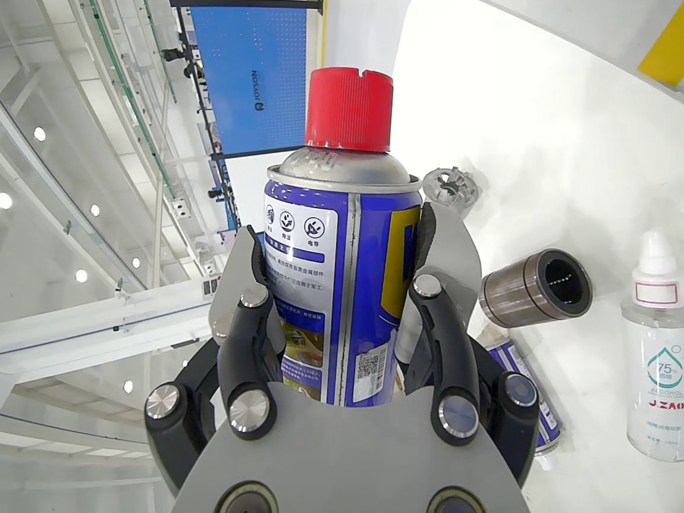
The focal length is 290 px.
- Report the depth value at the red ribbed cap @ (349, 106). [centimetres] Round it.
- about 10 centimetres
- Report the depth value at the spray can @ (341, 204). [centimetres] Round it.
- about 9 centimetres
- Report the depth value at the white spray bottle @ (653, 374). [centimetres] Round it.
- about 14 centimetres
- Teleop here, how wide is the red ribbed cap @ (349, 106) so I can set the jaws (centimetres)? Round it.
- about 3 centimetres
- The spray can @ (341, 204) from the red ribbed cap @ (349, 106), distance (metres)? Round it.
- about 0.04 metres
